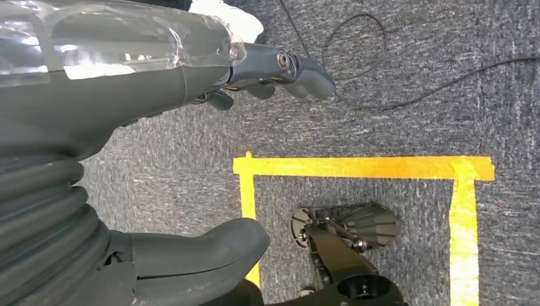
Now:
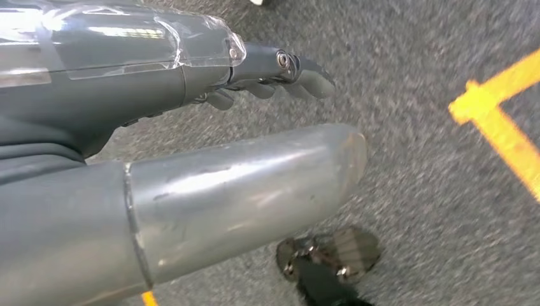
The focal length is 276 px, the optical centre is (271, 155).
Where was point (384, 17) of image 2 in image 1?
out of view
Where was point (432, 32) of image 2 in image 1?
out of view
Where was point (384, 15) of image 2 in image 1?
out of view
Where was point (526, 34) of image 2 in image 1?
out of view
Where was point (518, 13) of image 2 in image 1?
out of view
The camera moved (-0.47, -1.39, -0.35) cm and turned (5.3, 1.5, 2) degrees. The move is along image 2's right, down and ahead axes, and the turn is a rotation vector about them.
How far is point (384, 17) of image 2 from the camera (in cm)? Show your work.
Match in image 1: out of view, so can't triangulate
Estimated depth ~ 46.9 cm
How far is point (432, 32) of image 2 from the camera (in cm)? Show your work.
Match in image 1: out of view, so can't triangulate
Estimated depth ~ 44.1 cm
